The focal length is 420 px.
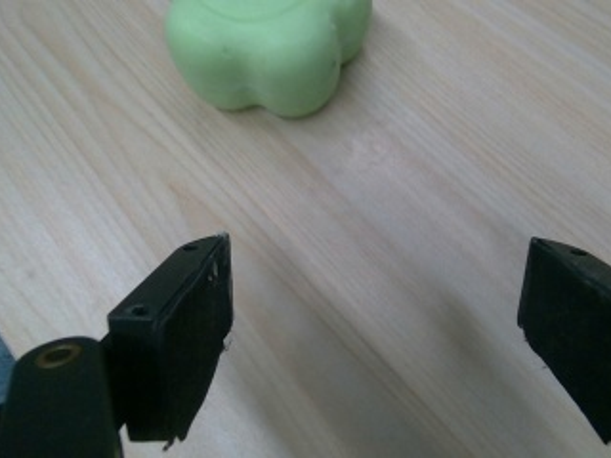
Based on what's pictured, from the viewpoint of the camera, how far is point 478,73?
0.14 meters

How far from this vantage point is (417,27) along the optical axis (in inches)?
5.93

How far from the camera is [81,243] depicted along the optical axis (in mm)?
139

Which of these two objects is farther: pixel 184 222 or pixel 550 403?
pixel 184 222

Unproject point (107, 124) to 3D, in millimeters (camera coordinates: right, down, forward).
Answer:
(-69, -37, 151)

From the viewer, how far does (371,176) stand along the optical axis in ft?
0.45

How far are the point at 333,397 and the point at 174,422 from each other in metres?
0.06

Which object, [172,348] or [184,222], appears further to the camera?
[184,222]

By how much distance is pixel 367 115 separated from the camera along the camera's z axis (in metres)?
0.14

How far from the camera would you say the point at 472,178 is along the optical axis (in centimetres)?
13.2

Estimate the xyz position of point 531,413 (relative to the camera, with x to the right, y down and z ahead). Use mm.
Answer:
(64, 52, 112)

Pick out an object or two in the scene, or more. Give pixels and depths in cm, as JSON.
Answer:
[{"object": "soap", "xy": [268, 46], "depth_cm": 11.4}]

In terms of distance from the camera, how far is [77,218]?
0.14 meters

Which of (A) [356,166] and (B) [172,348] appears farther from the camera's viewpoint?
(A) [356,166]

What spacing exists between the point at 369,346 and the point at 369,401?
0.01 m

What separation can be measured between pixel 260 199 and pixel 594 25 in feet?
0.45

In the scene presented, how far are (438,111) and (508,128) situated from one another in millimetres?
24

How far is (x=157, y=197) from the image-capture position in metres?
0.14
